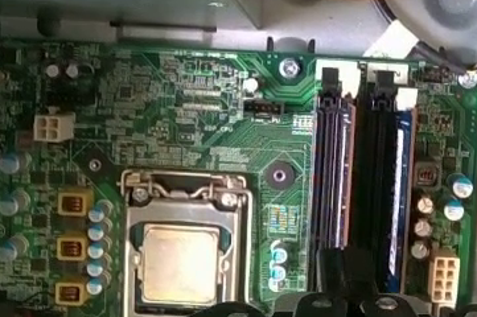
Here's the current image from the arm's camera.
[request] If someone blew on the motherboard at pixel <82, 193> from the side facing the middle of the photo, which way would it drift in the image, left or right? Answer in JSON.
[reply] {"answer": "left"}
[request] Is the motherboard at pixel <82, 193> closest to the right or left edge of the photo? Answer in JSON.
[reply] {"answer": "left"}
